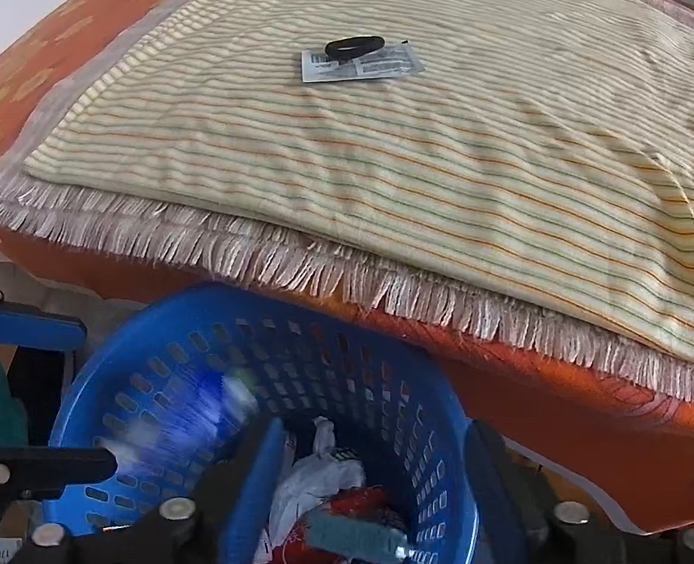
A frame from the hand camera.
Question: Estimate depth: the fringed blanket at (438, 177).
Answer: From where the picture was taken, the fringed blanket at (438, 177) is about 22.7 cm away.

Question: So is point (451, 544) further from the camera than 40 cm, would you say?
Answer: No.

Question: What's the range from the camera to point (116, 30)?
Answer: From the lens, point (116, 30) is about 45.3 cm away.

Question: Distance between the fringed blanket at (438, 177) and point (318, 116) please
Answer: As the crow flies, the fringed blanket at (438, 177) to point (318, 116) is 8.6 cm.

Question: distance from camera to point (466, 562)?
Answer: The distance between the lens and point (466, 562) is 17.3 cm.

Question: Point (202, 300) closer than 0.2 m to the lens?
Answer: No.

